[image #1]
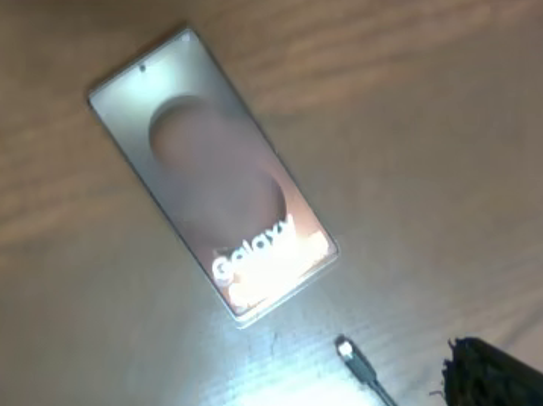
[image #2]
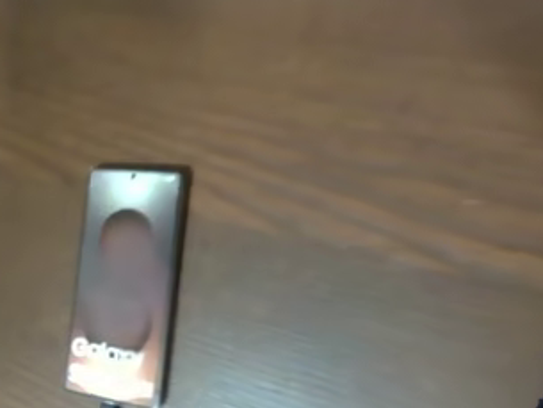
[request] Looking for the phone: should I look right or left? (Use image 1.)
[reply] left
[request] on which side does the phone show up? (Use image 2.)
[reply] left
